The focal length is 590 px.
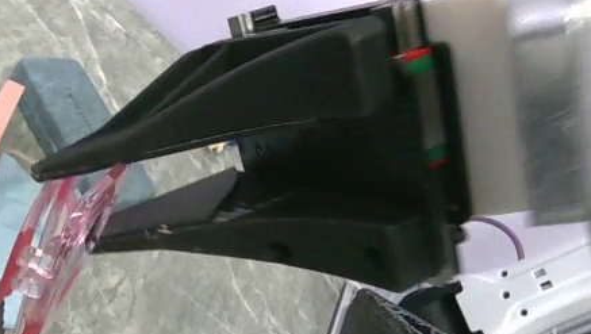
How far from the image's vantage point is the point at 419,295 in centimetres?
52.2

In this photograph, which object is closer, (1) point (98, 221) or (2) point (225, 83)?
(2) point (225, 83)

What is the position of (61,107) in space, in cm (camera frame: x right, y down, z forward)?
(-20.2, -5.2, 48.8)

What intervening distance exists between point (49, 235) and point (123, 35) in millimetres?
565

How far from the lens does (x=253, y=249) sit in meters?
0.18

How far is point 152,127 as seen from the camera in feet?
0.57

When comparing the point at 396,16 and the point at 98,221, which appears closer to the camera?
the point at 396,16

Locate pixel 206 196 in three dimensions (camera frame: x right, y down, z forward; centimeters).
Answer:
(-3.1, 1.0, 20.2)

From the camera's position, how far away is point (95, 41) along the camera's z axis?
641mm

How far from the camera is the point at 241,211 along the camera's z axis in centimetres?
18.2

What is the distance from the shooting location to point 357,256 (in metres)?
0.17

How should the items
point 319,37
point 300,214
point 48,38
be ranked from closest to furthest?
1. point 319,37
2. point 300,214
3. point 48,38

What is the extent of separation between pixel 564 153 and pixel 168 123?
4.16 inches

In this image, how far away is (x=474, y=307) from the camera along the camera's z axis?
497mm

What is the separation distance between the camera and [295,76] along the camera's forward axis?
6.11 inches

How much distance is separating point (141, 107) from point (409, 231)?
0.10 meters

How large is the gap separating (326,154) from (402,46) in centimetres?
4.2

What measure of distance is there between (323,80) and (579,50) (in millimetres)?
62

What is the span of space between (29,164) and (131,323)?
6.11 inches

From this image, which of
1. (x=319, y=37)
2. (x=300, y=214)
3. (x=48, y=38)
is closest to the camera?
(x=319, y=37)

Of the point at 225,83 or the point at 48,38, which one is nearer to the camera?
the point at 225,83

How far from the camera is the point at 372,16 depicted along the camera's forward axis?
0.489 feet

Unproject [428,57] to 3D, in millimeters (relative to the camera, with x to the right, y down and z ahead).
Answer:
(31, -26, 153)
